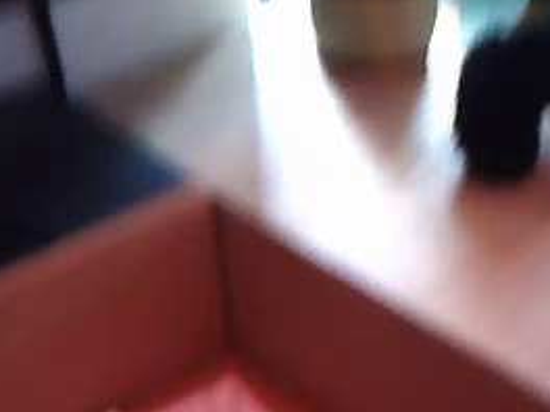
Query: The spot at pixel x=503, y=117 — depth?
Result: 39.0 centimeters
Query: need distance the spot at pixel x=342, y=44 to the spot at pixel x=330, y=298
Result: 25.1 centimeters
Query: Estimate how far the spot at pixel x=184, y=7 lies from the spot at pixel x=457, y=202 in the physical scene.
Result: 19.9 centimeters
